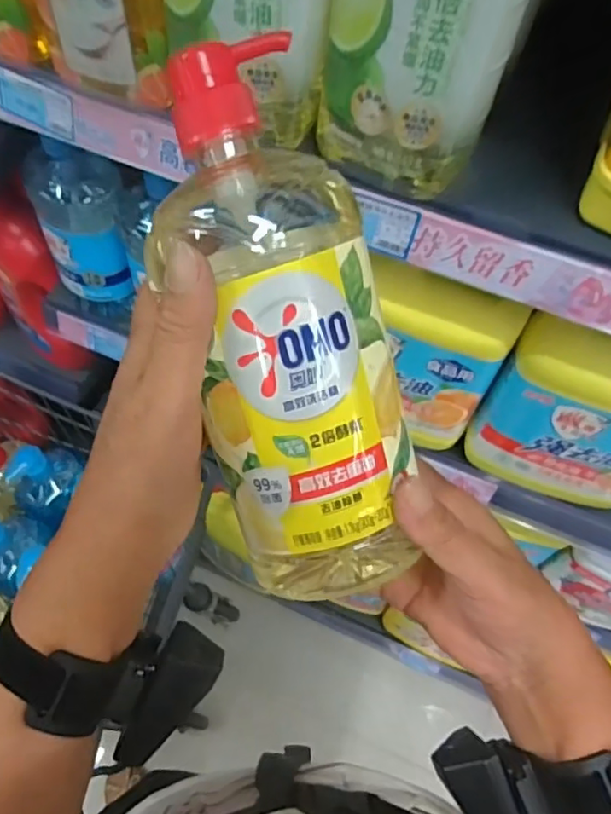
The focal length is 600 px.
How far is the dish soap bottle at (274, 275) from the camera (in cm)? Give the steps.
Opposite edges: (206, 42), (335, 597)
Real span ≈ 26.5 cm
Span in the image = √((335 − 206)² + (597 − 42)²) = 570 px
Depth = focal length × real span ÷ span in the image = 600 × 26.5 ÷ 570 = 27.9 cm
